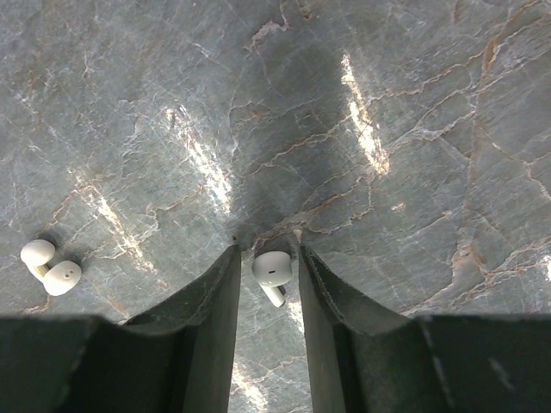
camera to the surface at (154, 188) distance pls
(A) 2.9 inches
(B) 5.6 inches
(B) 5.6 inches
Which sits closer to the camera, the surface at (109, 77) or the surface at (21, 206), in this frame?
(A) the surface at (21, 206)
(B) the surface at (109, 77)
(B) the surface at (109, 77)
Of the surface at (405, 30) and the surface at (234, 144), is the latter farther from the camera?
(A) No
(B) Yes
(B) Yes
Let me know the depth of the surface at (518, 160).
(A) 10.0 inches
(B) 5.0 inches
(B) 5.0 inches
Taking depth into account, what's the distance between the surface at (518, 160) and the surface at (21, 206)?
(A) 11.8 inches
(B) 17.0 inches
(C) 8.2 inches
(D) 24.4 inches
(C) 8.2 inches
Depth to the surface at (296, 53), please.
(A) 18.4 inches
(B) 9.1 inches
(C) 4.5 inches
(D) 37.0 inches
(C) 4.5 inches
